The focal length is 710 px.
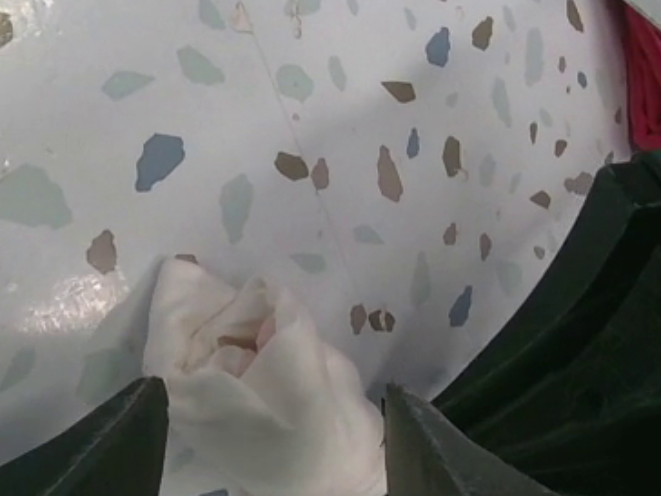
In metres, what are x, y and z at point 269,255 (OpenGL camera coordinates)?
(-0.019, -0.002, -0.219)

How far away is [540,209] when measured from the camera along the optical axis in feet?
1.090

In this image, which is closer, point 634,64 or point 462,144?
point 462,144

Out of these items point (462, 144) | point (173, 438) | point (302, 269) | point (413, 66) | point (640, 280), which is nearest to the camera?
point (640, 280)

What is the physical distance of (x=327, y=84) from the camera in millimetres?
237

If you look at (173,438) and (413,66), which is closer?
(173,438)

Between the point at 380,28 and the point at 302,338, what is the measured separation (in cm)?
13.3

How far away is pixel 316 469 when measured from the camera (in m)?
0.172

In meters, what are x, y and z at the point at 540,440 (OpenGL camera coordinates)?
(0.054, -0.049, -0.180)

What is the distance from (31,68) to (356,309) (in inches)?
5.08

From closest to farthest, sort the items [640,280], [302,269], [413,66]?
[640,280] < [302,269] < [413,66]

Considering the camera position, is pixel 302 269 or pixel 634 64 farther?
pixel 634 64

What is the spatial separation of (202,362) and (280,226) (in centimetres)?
6.0

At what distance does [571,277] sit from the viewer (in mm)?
191

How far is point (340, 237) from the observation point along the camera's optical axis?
0.790 ft

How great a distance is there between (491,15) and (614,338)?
0.180 meters

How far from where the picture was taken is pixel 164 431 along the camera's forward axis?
143 mm

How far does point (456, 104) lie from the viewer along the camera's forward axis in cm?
28.8

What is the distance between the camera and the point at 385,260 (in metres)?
0.257

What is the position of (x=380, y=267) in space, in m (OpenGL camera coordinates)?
(0.018, -0.007, -0.255)

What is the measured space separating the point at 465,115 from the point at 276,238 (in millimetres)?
112

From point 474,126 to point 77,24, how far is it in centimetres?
17.1

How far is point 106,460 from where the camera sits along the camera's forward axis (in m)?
0.101
